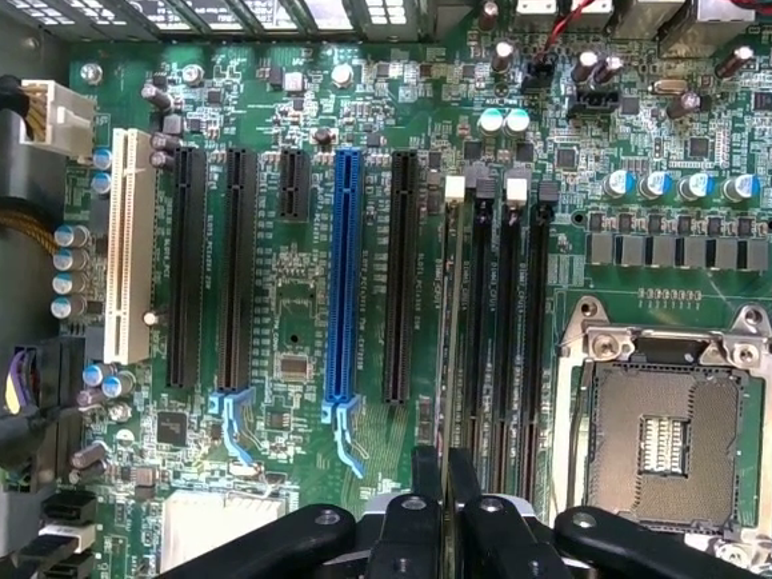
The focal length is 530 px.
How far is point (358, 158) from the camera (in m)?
0.19
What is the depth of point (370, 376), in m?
0.20
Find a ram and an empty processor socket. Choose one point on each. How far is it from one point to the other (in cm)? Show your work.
Ram: pixel (447, 338), depth ≈ 19.2 cm
Empty processor socket: pixel (667, 432), depth ≈ 18.5 cm
Offset across the image ≈ 8.5 cm
Depth offset = 19.2 - 18.5 = 0.7 cm
Total distance = sqrt(offset across the image^2 + depth offset^2) = sqrt(8.5^2 + 0.7^2) = 8.5 cm
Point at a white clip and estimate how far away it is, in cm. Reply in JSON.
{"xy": [455, 186], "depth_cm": 17.5}
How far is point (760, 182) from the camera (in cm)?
18.3
